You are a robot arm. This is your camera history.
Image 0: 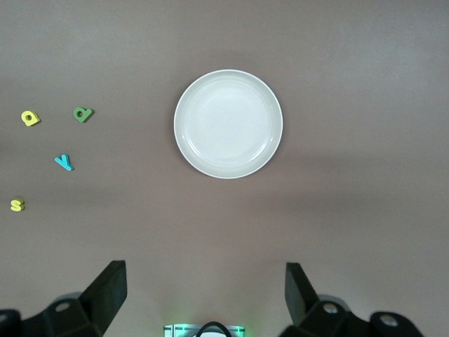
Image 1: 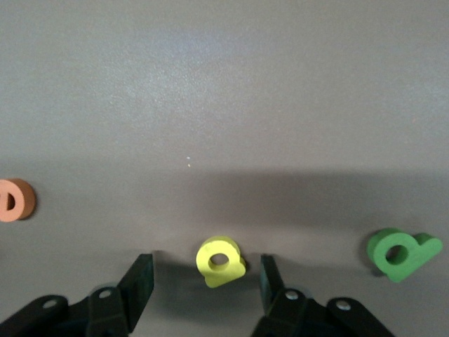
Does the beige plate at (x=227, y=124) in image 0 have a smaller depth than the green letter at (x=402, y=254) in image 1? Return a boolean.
false
